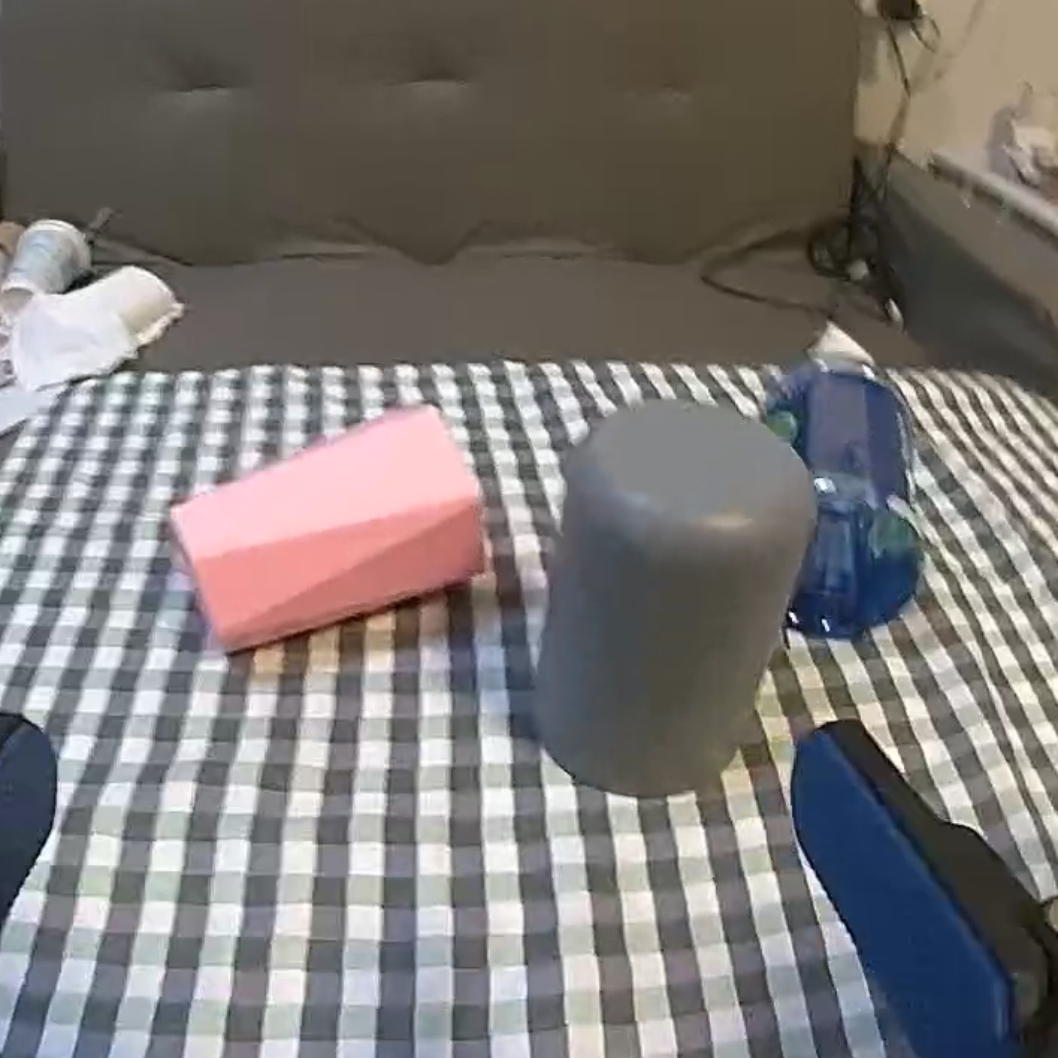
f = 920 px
If the image is turned a quarter turn clockwise, does the pink cup seen at (330, 547) end up lower or higher than the grey cup seen at (667, 595)?
A. higher
B. lower
Answer: A
Viewed in portrait after an anticlockwise quarter-turn, does the blue bottle seen at (846, 520) lie toward the bottom or top?
A. bottom
B. top
Answer: B
To guide a person at the camera from the grey cup seen at (667, 595) to the blue bottle seen at (846, 520), do I say go left or right?
A. left
B. right
Answer: B
